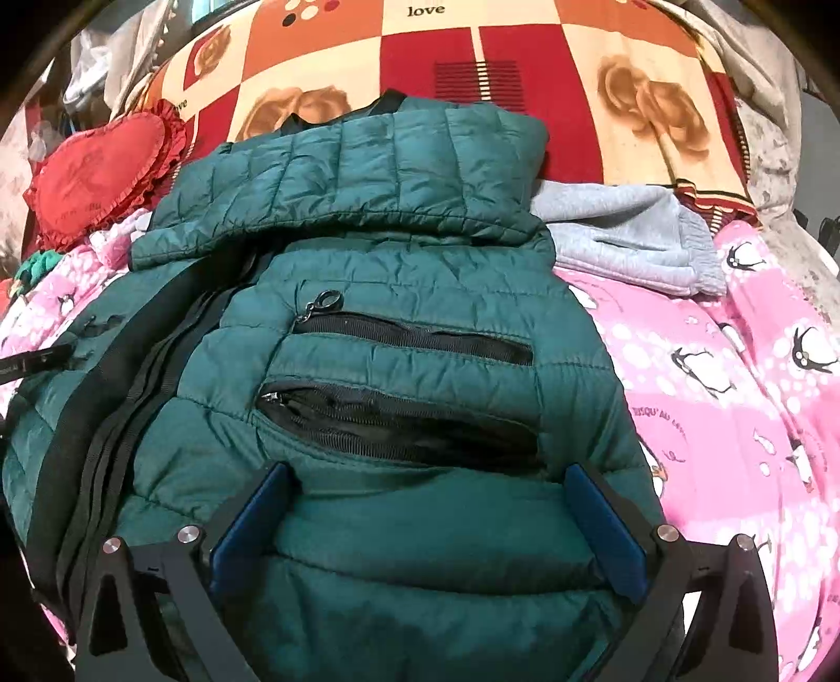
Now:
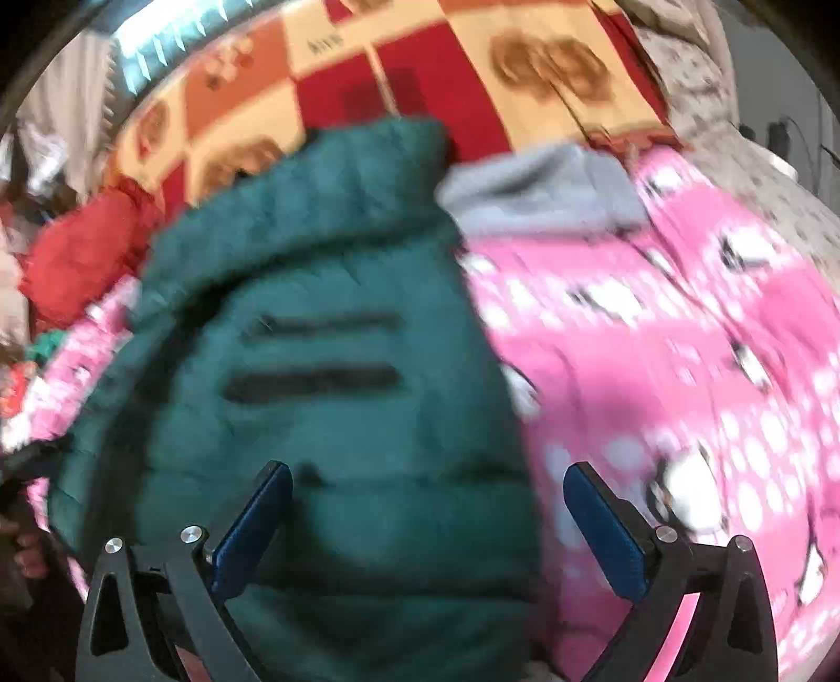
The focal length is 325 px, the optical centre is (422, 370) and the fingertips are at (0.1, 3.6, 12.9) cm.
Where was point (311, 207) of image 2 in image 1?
[391, 175]
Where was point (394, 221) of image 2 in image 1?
[493, 219]
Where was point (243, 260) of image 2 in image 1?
[292, 216]
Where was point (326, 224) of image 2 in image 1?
[409, 199]
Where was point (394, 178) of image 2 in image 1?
[497, 171]
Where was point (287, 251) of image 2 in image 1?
[353, 218]
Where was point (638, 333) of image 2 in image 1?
[729, 414]
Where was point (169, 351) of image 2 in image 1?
[185, 300]
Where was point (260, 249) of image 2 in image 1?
[316, 208]
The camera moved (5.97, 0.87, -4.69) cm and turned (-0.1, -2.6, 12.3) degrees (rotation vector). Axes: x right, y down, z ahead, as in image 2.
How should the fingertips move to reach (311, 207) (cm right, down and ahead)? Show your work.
Match in image 1: (391, 175)
Lens distortion: too large to triangulate
Estimated depth ≈ 26.3 cm
Right of the camera ≈ -10.4 cm
Down from the camera ≈ -15.3 cm
Offset = (right, down, depth) - fingertips = (-10.4, -15.3, 26.3) - (0.1, 3.6, 12.9) = (-10.5, -18.9, 13.4) cm
Between the fingers? no
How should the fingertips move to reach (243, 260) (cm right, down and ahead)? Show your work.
Match in image 1: (292, 216)
Lens distortion: too large to triangulate
Estimated depth ≈ 25.5 cm
Right of the camera ≈ -16.5 cm
Down from the camera ≈ -10.2 cm
Offset = (right, down, depth) - fingertips = (-16.5, -10.2, 25.5) - (0.1, 3.6, 12.9) = (-16.6, -13.8, 12.6) cm
Between the fingers? no
